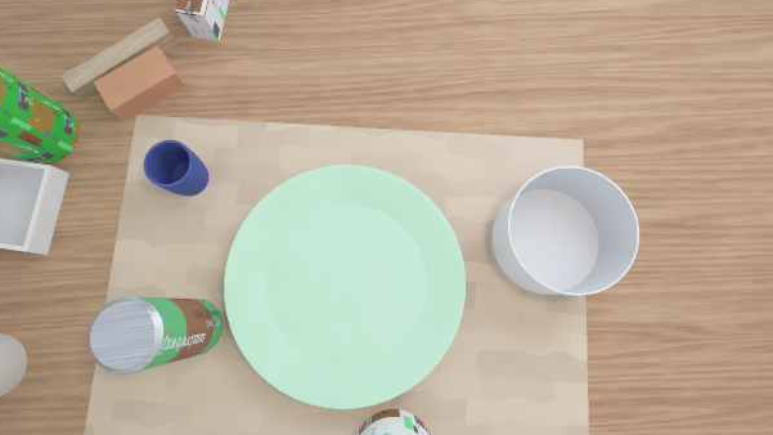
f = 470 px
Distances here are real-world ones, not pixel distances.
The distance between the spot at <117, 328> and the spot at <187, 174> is 16 cm.
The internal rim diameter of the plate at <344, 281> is 22 cm.
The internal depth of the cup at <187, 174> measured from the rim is 5 cm.
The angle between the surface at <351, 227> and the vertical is 90 deg.
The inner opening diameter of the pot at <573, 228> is 11 cm.
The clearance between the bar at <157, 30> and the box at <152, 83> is 1 cm.
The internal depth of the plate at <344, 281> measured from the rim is 2 cm.
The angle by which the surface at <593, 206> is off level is 87 deg.
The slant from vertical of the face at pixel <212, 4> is 1 deg.
